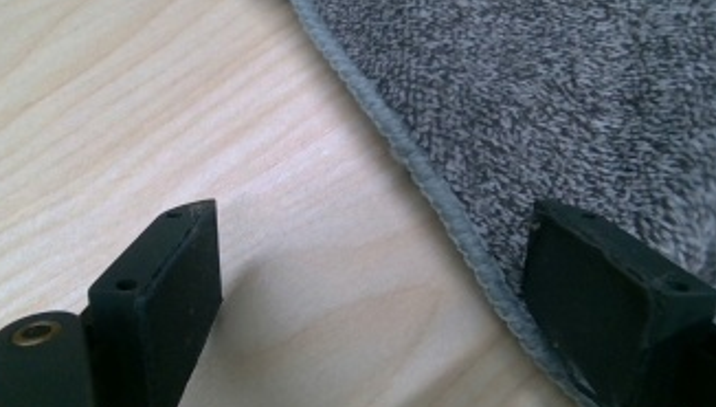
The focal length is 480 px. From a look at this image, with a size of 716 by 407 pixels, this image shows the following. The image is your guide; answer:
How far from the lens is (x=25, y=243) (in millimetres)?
114

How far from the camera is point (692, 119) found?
0.358 ft

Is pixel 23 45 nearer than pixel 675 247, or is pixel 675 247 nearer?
pixel 675 247

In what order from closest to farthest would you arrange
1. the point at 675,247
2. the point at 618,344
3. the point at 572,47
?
the point at 618,344 < the point at 675,247 < the point at 572,47

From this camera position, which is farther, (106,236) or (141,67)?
(141,67)

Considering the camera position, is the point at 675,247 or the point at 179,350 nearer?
the point at 179,350

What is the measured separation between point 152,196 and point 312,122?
1.80 inches

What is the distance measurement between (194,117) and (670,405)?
119 mm

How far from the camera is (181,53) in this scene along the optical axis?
0.450ft

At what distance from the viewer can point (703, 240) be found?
9.8cm

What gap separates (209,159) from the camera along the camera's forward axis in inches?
4.84

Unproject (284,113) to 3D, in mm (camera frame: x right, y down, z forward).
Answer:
(-20, -24, 129)

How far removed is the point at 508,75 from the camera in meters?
0.133

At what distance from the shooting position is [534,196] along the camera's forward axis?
101 mm

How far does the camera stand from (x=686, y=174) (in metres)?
0.103

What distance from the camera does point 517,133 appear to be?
0.109 metres

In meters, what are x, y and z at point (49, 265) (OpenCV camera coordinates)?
(-0.075, 0.015, 0.112)

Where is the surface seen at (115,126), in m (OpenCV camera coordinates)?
(-0.067, -0.021, 0.127)

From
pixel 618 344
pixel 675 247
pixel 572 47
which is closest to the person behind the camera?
pixel 618 344

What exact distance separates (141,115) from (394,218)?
0.075 metres

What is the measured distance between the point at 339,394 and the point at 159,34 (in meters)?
0.114

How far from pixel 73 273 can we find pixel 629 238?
0.385 ft

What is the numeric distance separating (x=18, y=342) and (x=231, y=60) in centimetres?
9.7
